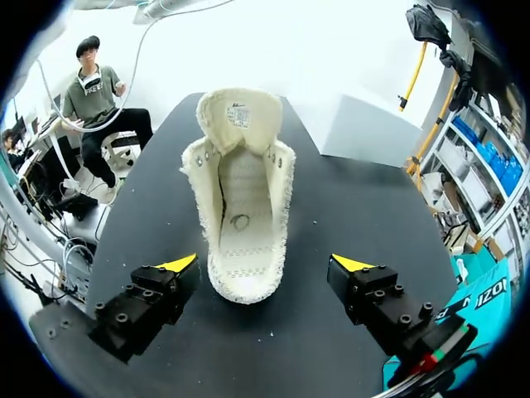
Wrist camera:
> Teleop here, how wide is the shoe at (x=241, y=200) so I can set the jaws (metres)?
Around 0.085 metres, I'd say.
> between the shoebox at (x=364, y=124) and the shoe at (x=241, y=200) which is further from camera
The shoebox sits farther back.
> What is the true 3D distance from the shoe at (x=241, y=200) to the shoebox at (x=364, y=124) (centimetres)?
My estimate is 28.7 centimetres.
